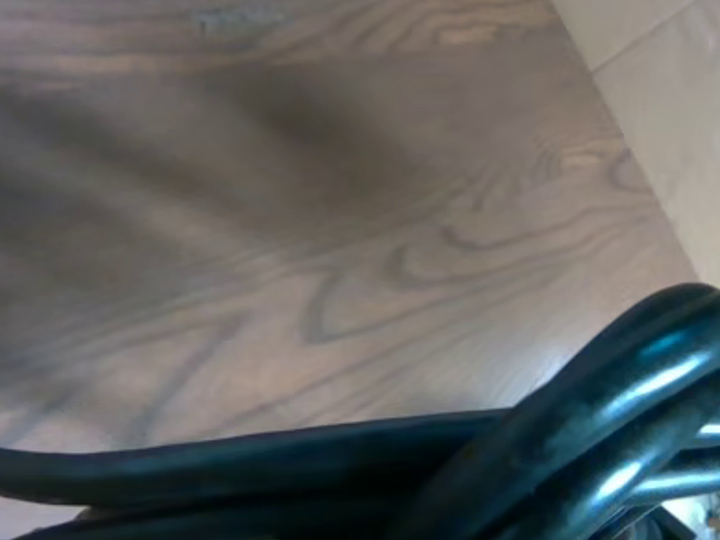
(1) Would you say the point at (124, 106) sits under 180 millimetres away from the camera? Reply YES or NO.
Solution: NO
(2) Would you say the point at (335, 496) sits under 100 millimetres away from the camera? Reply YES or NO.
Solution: YES
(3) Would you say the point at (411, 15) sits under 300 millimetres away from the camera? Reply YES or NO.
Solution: NO
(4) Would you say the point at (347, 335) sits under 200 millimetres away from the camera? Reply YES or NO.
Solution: NO
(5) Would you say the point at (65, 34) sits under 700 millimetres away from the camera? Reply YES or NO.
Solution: YES
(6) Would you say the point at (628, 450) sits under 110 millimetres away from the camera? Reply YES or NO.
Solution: YES
